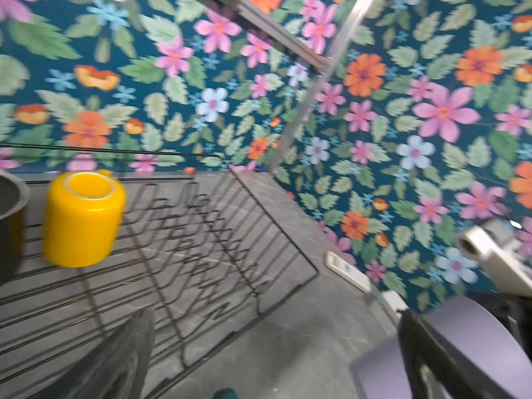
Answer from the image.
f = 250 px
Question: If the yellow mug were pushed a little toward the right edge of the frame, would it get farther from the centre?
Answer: No.

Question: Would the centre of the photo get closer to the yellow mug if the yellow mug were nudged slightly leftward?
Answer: No.

